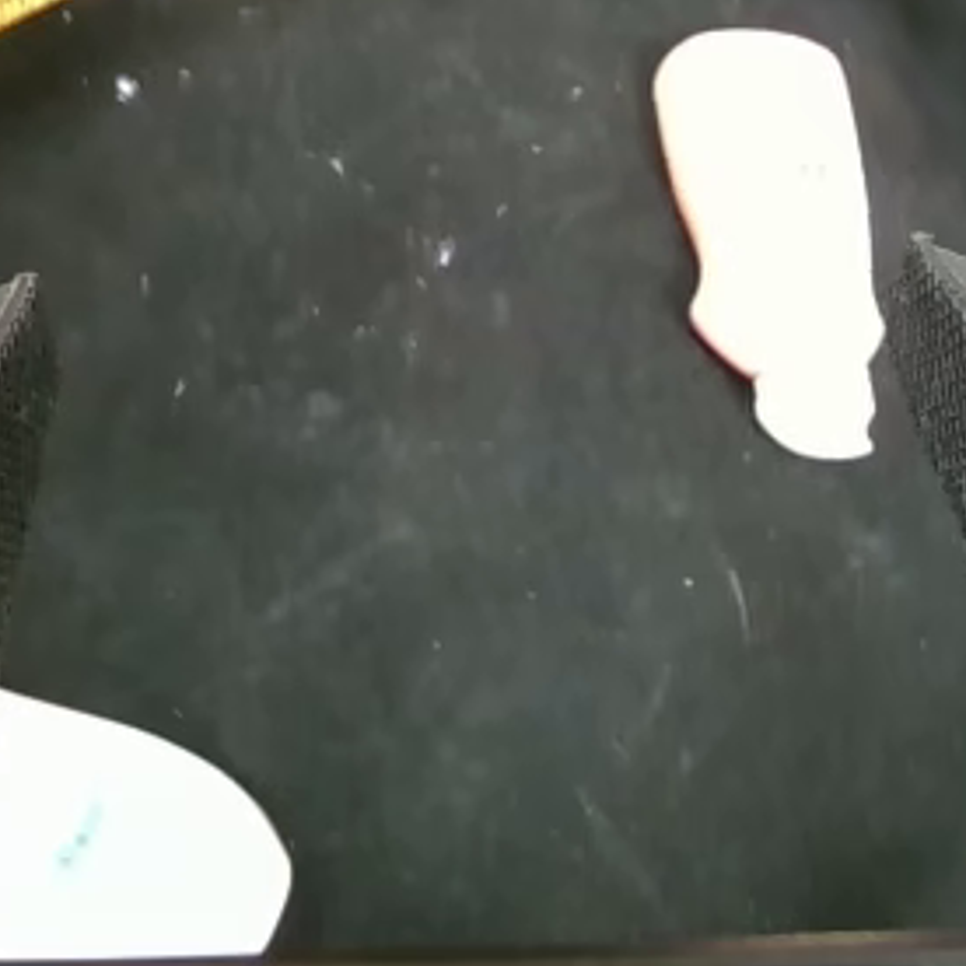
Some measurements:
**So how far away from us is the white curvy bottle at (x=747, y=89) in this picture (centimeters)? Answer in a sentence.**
The white curvy bottle at (x=747, y=89) is at a depth of 30.3 centimeters.

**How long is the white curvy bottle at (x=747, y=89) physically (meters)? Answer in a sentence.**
Judging from the image, the white curvy bottle at (x=747, y=89) is about 0.116 meters long.

